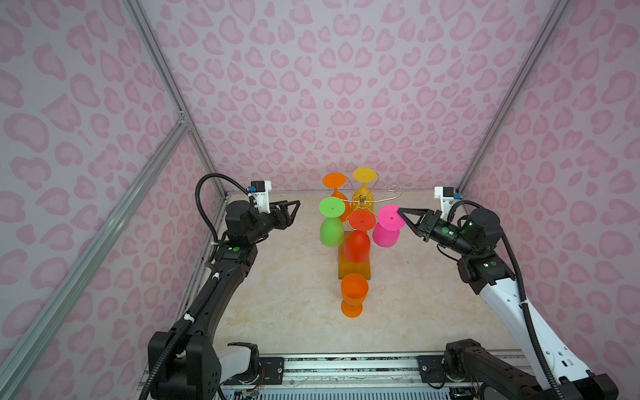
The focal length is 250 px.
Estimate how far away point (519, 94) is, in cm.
87.0
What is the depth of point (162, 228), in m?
0.85
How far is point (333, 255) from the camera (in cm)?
100.1
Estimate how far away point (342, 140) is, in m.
1.06
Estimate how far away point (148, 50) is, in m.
0.76
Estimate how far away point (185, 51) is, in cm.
79.3
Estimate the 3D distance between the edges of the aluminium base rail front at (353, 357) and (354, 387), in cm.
7.6
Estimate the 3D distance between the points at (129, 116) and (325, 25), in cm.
63.3
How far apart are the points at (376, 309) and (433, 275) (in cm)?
27.0
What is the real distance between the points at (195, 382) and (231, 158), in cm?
90.0
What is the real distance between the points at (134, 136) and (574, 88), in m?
1.26
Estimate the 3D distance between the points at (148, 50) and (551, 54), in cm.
122.9
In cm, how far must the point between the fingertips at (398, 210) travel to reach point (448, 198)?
12.4
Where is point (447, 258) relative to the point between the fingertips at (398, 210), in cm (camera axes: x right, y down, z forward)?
10.1, 11.8, -6.4
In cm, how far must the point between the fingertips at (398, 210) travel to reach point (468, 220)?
17.8
